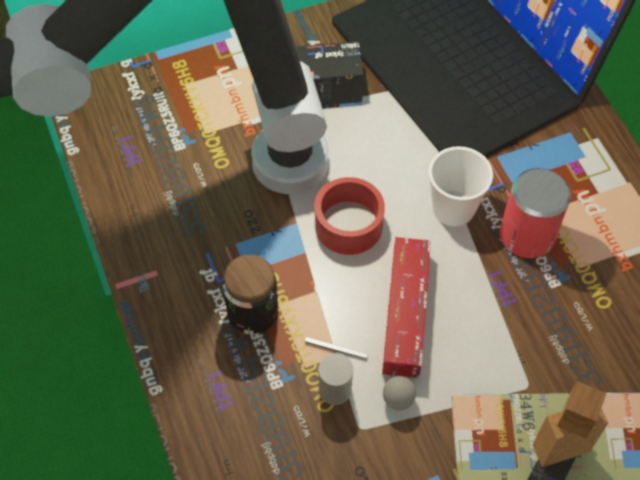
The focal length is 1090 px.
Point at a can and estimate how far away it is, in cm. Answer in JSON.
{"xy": [534, 212], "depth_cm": 134.6}
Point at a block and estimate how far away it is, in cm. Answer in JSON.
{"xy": [581, 409], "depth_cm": 114.2}
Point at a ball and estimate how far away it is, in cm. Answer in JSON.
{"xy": [399, 393], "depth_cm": 129.5}
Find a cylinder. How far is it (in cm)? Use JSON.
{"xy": [335, 379], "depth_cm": 128.1}
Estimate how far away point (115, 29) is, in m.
1.13
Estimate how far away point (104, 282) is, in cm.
230.6
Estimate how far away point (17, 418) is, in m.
2.21
